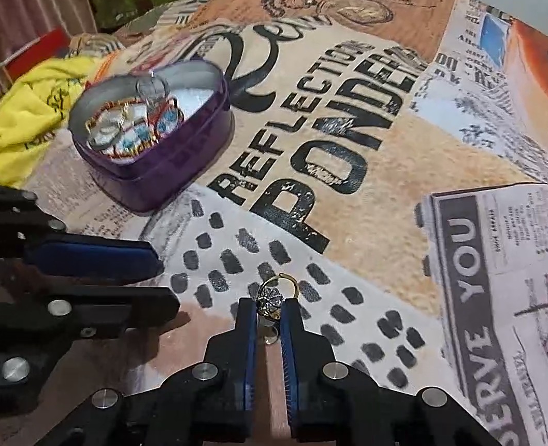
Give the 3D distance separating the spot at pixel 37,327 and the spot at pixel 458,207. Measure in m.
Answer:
0.187
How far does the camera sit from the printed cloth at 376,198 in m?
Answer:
0.158
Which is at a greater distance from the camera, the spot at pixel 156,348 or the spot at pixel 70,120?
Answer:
spot at pixel 70,120
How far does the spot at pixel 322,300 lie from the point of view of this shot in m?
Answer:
0.137
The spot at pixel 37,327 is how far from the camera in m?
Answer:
0.070
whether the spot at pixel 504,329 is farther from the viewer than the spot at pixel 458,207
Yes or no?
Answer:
no
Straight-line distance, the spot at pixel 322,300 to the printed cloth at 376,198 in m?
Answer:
0.060
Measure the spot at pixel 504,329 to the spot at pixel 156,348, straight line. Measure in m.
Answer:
0.166
